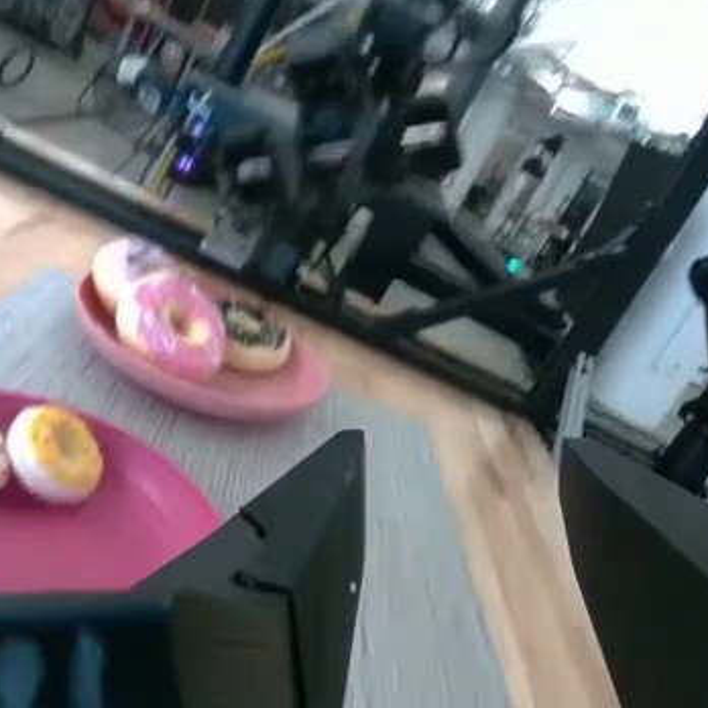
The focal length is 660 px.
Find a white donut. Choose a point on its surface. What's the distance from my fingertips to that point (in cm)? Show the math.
Where the fingertips would meet: at (473, 465), depth: about 11.0 cm
White donut: at (55, 456), depth: about 30.0 cm
Forward = object depth - fingertip depth = 30.0 - 11.0 = 19.0 cm
Right of the fingertips: about -17.3 cm
Down from the fingertips: about 3.0 cm
Distance = sqrt(forward^2 + right^2 + down^2) = sqrt(19.0^2 + (-17.3)^2 + 3.0^2) = 25.9 cm
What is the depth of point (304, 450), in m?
0.445
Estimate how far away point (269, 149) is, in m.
0.525
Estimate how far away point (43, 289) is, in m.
0.450
